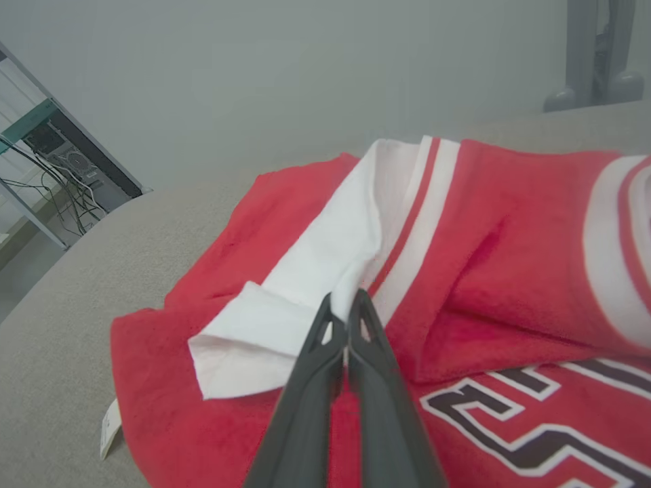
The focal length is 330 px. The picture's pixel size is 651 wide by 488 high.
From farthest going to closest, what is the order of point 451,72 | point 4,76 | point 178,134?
point 4,76, point 178,134, point 451,72

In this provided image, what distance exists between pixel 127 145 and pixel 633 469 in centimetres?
94.7

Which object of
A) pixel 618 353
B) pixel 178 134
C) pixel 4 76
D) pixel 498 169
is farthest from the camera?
pixel 4 76

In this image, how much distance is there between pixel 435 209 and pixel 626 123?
18.6 centimetres

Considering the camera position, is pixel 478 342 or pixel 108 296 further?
pixel 108 296

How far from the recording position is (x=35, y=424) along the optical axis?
0.226m

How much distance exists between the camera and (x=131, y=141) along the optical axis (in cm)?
78.1

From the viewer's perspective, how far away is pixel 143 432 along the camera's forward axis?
147 mm

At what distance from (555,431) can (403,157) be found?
0.114 meters

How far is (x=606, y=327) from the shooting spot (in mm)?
100

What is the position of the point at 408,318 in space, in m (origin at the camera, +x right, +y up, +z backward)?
(0.030, -0.027, -0.121)

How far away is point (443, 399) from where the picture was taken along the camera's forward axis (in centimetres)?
11.8

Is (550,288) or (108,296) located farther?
(108,296)

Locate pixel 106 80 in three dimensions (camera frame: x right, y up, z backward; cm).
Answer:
(-43.2, 32.4, -66.5)

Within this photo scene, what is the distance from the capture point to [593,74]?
0.412 metres

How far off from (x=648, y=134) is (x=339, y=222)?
0.686 feet

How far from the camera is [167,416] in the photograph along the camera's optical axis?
15.0cm

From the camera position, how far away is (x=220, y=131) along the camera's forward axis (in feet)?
2.250

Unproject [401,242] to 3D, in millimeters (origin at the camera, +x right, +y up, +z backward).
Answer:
(30, 1, -131)

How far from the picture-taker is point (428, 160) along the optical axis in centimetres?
14.5

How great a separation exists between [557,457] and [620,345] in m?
0.041

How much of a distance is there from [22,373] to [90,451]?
154 millimetres

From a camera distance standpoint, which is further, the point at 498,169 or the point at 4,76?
the point at 4,76
